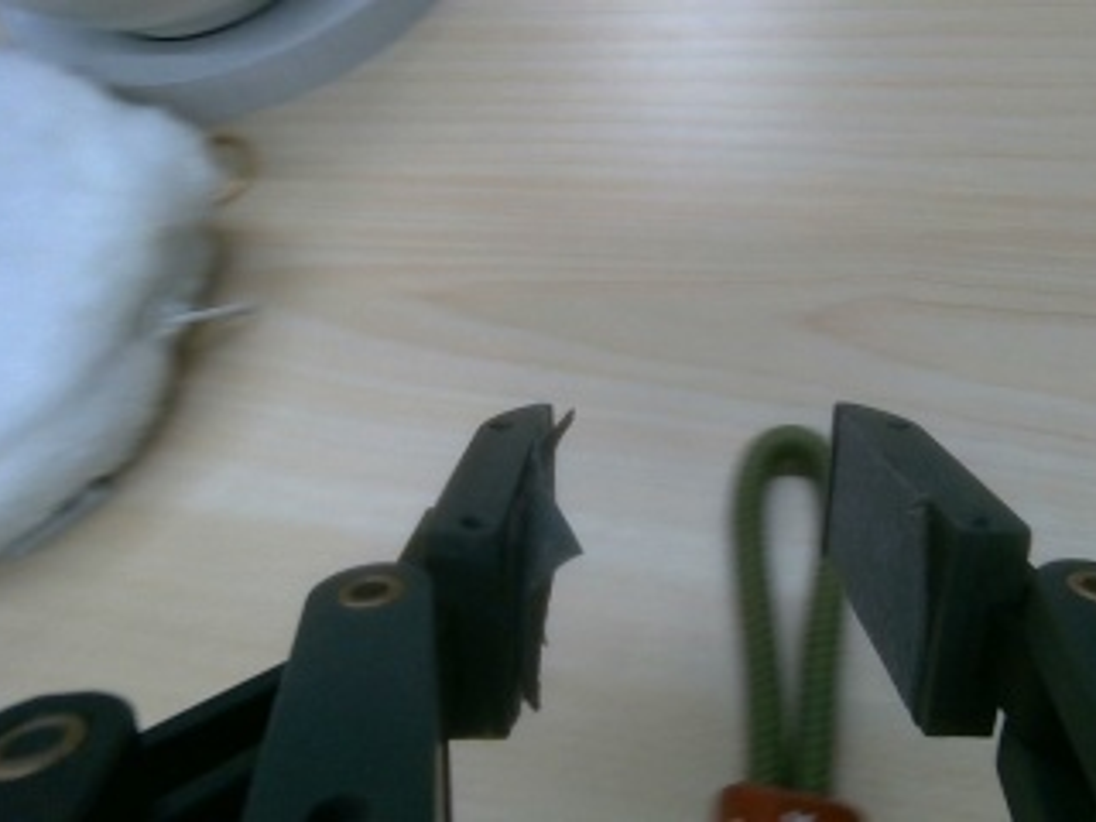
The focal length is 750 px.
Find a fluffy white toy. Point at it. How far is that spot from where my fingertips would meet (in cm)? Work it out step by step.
Where the fingertips would meet: at (684, 454), depth ≈ 11.2 cm
Fluffy white toy: at (59, 179), depth ≈ 17.6 cm
Forward = object depth - fingertip depth = 17.6 - 11.2 = 6.4 cm
Right of the fingertips ≈ -14.4 cm
Down from the fingertips ≈ -6.2 cm
Distance = √(forward² + right² + down²) = √(6.4² + (-14.4)² + (-6.2)²) = 16.9 cm
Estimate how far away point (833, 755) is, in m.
0.133
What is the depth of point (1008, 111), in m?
0.195
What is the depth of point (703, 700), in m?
0.140
